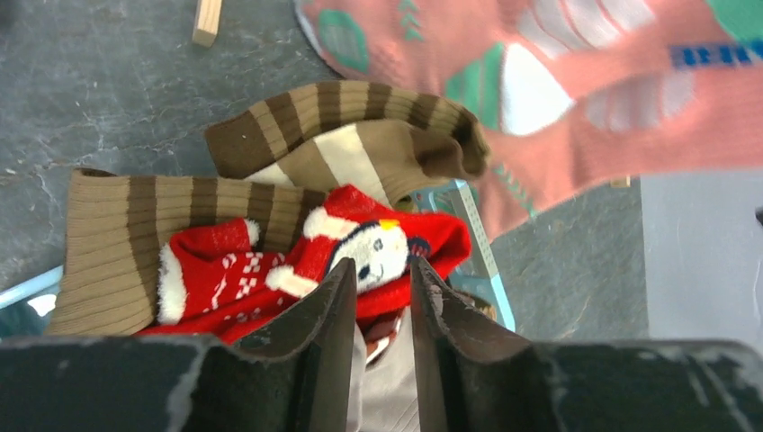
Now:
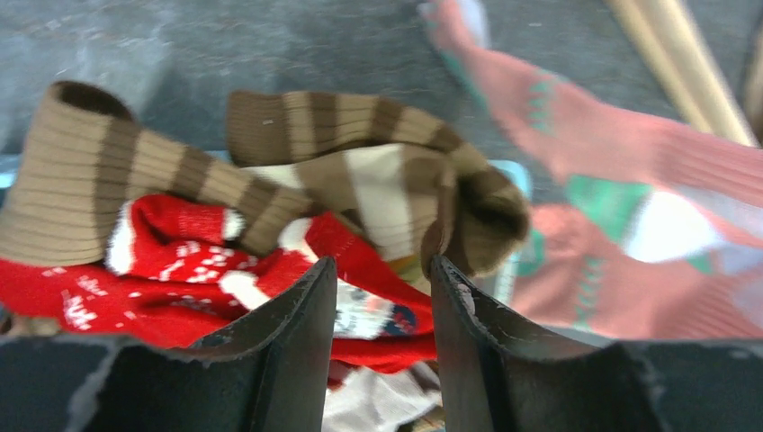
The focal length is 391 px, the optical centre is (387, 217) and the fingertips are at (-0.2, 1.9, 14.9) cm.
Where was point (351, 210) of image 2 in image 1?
[335, 187]
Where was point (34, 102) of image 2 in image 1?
[19, 244]
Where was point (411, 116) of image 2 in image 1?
[346, 86]
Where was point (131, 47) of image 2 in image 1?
[87, 161]
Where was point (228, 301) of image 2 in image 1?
[277, 301]
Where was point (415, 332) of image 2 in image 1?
[429, 254]
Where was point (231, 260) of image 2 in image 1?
[263, 261]
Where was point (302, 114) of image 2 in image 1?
[267, 118]
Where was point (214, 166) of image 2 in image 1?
[220, 183]
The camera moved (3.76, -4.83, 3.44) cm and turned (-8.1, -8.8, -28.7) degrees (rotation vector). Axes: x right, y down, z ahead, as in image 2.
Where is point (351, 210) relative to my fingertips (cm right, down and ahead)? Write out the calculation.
Match in image 1: (335, 187)
Lens distortion: small
With the camera's turn undone = (335, 187) rotated by (8.1, 8.8, 28.7) degrees = (427, 126)
Parallax in y = 126 − 210 = -84 px
Pixels from centre = 126 − 217 = -91 px
Depth = (focal length × move down − pixels from centre × move ahead) / parallax = (391 × (-4.83) − (-91) × 3.44) / (-84) = (-1888.53 − (-313.04)) / (-84) = -1575.49 / (-84) = 18.8 cm
Right of the camera = (x − centre x) × depth / focal length = (351 − 387) × 18.8 / 391 = -1.7 cm
Down from the camera = (y − centre y) × depth / focal length = (210 − 217) × 18.8 / 391 = -0.3 cm
From the fingertips = (right, down, depth) − fingertips = (-1.7, -0.3, 18.8) − (-0.2, 1.9, 14.9) = (-1.5, -2.2, 3.9) cm
Is that point where the fingertips would close? no
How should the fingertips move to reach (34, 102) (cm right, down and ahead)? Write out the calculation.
Match in image 1: (19, 244)
Lens distortion: small
With the camera's turn undone = (19, 244) rotated by (8.1, 8.8, 28.7) degrees = (149, 40)
Parallax in x = 149 − 34 = 115 px
Pixels from centre = 149 − 387 = -238 px
Depth = (focal length × move right − pixels from centre × move ahead) / parallax = (391 × 3.76 − (-238) × 3.44) / 115 = (1470.16 − (-818.72)) / 115 = 2288.88 / 115 = 19.9 cm
Right of the camera ≈ -18.2 cm
Down from the camera ≈ -5.9 cm
From the fingertips = (right, down, depth) − fingertips = (-18.2, -5.9, 19.9) − (-0.2, 1.9, 14.9) = (-18.0, -7.8, 5.0) cm
Is that point where the fingertips would close? no
